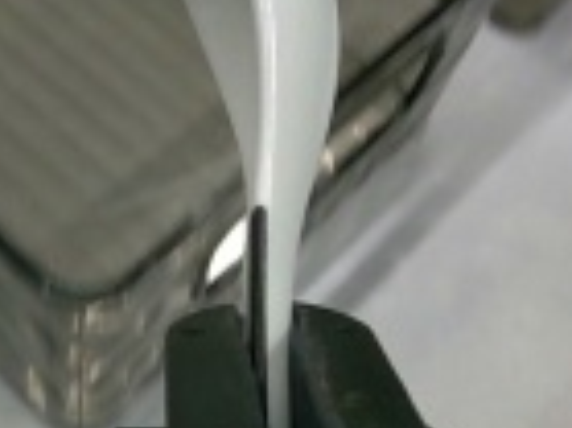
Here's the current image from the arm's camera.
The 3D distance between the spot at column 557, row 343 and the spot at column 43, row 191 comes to 5.7 inches.
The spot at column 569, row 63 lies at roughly 12.0 inches from the camera.
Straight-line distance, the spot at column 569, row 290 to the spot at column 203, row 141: 4.4 inches.
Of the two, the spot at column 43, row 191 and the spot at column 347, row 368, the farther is the spot at column 43, row 191.
